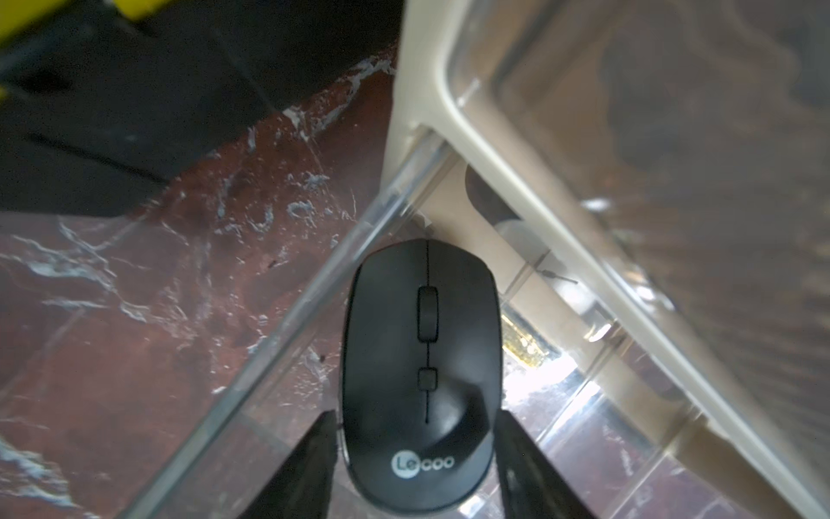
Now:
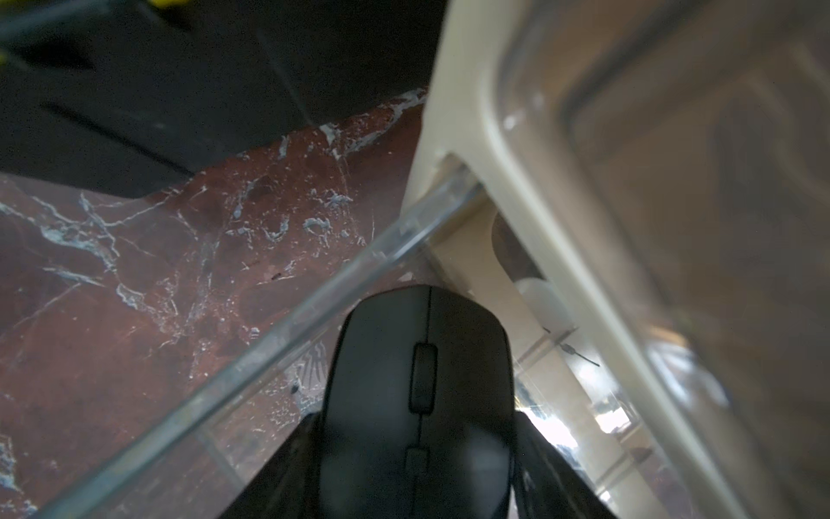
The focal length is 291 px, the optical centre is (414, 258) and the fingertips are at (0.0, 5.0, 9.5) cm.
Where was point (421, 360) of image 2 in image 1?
[425, 300]
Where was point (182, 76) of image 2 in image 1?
[150, 87]
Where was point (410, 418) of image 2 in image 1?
[419, 349]
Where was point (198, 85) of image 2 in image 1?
[165, 92]
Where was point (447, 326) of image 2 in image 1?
[441, 269]
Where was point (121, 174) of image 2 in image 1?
[99, 194]
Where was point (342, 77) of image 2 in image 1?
[299, 60]
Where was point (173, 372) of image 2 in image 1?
[194, 371]
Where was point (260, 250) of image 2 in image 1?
[251, 242]
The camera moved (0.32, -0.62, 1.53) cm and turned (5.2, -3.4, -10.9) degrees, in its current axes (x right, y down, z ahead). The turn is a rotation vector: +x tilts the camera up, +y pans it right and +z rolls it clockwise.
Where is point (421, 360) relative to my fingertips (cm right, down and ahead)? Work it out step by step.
Same point in image 1: (425, 300)
Lens distortion: small, but non-square pixels can throw off triangulation
Estimated depth ≈ 8.7 cm
Right of the camera ≈ 0.2 cm
Down from the camera ≈ 2.8 cm
From the fingertips = (right, down, depth) − fingertips = (0.2, 2.8, 8.7) − (0.0, 5.0, 9.5) = (0.2, -2.2, -0.8) cm
Would closing now pinch that exact spot? no
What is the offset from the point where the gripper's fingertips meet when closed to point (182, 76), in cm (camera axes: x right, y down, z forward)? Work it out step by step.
Same point in image 1: (150, 87)
Lens distortion: small
With the camera's turn undone = (150, 87) rotated by (-5.2, 3.4, 10.9) degrees = (223, 87)
Parallax in x = 223 − 182 = 41 px
Pixels from centre = 223 − 414 = -191 px
Depth = (focal length × move right − pixels from centre × move ahead) ÷ parallax = (291 × 0.32 − (-191) × 1.53) ÷ 41 = (93.12 − (-292.23)) ÷ 41 = 385.35 ÷ 41 = 9.4 cm
Right of the camera ≈ -7.5 cm
Down from the camera ≈ -5.5 cm
From the fingertips = (right, down, depth) − fingertips = (-7.5, -5.5, 9.4) − (0.0, 5.0, 9.5) = (-7.5, -10.5, -0.1) cm
Would closing now pinch that exact spot? no
